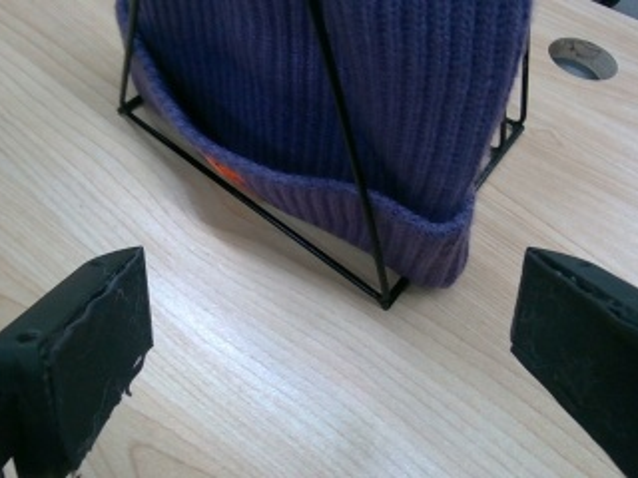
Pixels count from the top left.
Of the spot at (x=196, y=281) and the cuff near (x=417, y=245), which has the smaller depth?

cuff near (x=417, y=245)

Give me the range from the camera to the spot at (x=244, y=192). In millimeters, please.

229

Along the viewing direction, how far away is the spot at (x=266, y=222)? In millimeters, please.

221

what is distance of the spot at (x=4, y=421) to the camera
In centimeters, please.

5.7

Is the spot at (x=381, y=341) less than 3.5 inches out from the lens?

no

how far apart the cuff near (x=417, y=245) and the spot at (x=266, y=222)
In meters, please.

0.085

